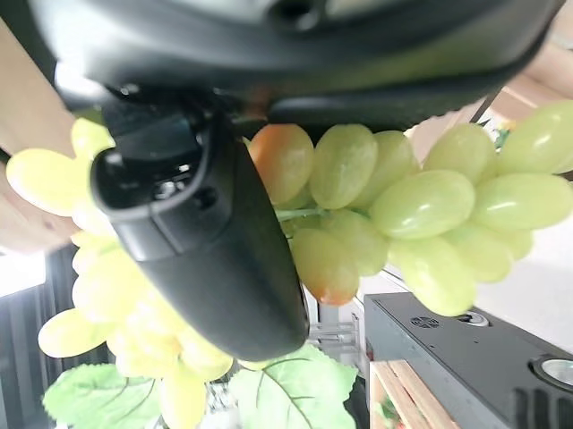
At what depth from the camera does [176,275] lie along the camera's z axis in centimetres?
6.1

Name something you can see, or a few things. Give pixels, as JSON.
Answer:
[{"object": "grapes", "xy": [420, 206]}]

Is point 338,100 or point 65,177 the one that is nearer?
point 338,100

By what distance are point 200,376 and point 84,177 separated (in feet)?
0.292

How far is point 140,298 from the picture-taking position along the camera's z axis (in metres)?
0.096

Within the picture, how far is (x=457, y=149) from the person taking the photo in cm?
9.9

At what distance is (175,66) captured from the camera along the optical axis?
5.5 cm

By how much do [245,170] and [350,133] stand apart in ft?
0.138

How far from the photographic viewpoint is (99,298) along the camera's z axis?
9.7 cm

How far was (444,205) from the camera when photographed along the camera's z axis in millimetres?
92

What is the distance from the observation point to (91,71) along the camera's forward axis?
0.182 ft

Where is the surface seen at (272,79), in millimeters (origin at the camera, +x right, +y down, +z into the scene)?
(-3, -33, 61)

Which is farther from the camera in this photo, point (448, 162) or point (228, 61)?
point (448, 162)

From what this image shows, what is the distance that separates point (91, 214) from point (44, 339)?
70 mm

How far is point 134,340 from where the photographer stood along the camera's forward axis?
0.102 metres

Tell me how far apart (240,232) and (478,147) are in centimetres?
9.4

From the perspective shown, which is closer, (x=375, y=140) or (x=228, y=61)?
(x=228, y=61)

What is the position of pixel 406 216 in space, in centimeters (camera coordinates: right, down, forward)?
(4.3, -0.2, 9.5)
